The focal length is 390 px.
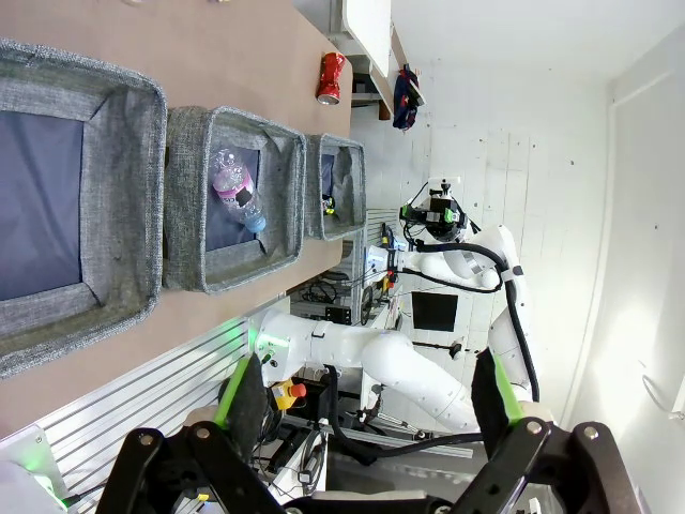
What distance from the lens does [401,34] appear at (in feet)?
9.882

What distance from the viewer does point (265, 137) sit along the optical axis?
24.51 inches

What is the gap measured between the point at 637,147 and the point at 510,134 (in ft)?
4.374

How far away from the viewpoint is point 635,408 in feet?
7.291

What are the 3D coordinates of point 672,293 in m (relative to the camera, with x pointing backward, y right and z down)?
(-2.021, 2.288, 0.220)

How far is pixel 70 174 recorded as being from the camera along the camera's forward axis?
0.979ft

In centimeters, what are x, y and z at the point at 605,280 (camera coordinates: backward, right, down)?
(-325.3, 256.8, 17.4)

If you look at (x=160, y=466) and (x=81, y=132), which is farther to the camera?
(x=81, y=132)

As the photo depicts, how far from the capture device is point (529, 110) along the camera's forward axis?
3483 mm

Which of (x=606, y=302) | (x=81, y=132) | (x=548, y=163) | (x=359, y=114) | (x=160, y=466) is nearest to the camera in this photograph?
(x=160, y=466)

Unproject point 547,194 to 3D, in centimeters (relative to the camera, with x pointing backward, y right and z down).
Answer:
(-354.5, 204.6, -69.0)

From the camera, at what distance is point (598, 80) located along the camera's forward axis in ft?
10.242

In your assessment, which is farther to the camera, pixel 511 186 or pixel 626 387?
pixel 511 186

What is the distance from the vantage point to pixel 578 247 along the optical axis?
3.498 metres

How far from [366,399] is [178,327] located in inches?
72.69

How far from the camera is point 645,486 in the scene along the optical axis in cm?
173.3

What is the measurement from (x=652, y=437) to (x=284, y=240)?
2.819m

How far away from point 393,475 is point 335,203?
3.117 m

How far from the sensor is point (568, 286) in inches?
140.82

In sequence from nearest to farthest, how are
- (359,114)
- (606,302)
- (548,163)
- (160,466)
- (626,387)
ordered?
1. (160,466)
2. (626,387)
3. (606,302)
4. (548,163)
5. (359,114)

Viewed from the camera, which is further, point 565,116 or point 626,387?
point 565,116

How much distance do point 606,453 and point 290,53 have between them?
793 mm

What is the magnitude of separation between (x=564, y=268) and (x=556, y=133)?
1391 mm
